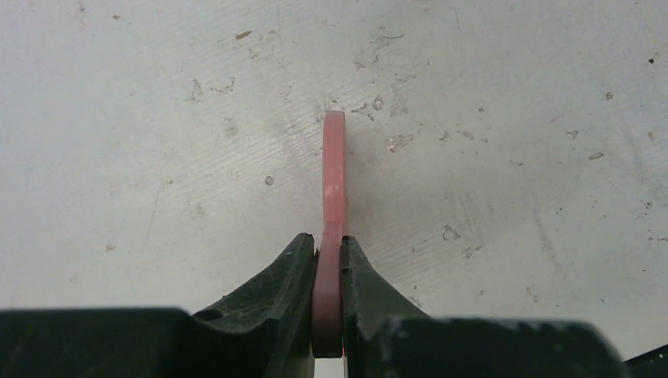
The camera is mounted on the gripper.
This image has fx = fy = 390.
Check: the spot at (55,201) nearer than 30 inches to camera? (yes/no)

yes

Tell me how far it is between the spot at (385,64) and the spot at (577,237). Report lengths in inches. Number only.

7.7

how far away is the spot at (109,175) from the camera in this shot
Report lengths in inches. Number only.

12.0

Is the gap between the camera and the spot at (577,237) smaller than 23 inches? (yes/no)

yes

